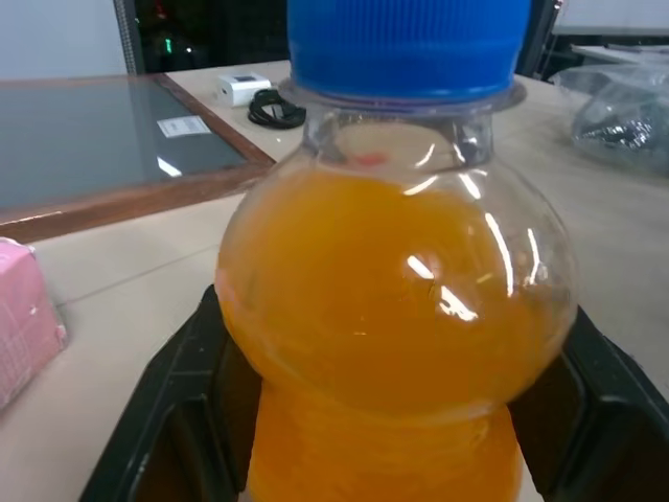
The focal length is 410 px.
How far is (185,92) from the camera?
0.501 m

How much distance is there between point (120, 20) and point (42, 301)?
578 mm

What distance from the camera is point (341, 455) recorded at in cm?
7.1

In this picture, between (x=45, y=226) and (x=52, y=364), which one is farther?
(x=45, y=226)

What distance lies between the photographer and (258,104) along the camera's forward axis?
17.76 inches

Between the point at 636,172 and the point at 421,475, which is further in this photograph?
the point at 636,172

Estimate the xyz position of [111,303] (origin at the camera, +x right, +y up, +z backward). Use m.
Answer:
(-0.114, -0.026, -0.209)

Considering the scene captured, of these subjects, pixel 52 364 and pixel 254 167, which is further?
pixel 254 167

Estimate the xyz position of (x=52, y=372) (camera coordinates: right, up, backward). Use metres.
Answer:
(-0.117, -0.050, -0.170)

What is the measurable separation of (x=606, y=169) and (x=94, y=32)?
65.4 centimetres

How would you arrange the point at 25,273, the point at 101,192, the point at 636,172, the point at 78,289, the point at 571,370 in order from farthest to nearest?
the point at 636,172 → the point at 101,192 → the point at 78,289 → the point at 25,273 → the point at 571,370

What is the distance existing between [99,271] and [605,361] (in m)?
0.239

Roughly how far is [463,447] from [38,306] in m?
0.156

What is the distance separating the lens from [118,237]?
25.5 cm

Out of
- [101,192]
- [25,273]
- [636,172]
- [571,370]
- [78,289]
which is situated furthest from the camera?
[636,172]

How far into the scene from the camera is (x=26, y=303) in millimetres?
145

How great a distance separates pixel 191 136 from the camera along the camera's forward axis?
380mm

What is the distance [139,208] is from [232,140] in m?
0.133

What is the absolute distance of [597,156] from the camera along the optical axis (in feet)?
1.384

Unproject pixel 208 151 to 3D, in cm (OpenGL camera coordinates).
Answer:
(-10.8, 8.7, -35.4)

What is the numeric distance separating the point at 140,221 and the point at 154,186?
2.9cm

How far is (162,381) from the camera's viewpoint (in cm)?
6.1

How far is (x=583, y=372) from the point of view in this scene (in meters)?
0.063
